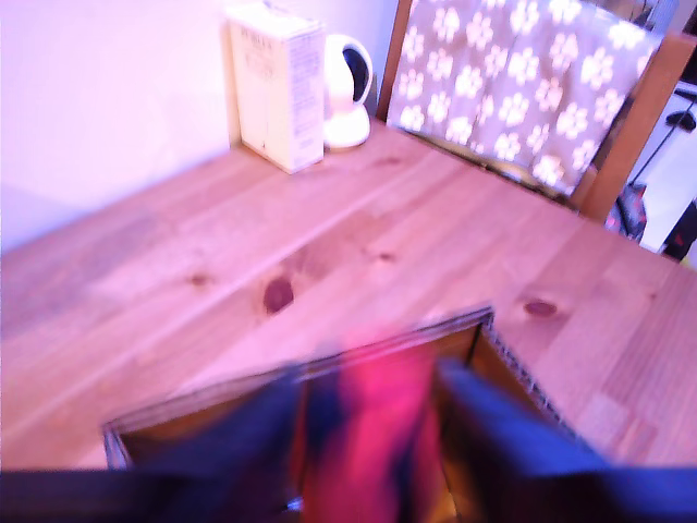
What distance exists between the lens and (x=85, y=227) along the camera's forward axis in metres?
0.475

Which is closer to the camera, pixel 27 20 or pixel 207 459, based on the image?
pixel 207 459

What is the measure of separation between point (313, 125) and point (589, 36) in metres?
0.299

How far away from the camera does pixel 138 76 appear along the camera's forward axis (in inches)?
18.22

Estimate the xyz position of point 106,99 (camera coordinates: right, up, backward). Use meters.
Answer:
(-0.224, 0.152, -0.451)

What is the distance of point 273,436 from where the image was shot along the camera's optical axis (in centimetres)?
9.8

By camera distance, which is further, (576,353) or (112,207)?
(112,207)

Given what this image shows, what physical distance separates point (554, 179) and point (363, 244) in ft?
0.818

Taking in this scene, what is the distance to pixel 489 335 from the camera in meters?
0.199

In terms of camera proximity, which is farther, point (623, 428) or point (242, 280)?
point (242, 280)

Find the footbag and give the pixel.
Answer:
(376, 418)

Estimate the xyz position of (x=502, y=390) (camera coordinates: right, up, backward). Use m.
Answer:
(0.060, -0.050, -0.197)

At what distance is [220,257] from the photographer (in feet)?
1.495

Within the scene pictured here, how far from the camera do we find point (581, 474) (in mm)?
61

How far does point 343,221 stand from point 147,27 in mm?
251

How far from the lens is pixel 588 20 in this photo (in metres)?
0.504

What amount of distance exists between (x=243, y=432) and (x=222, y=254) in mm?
385

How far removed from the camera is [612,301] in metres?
0.445
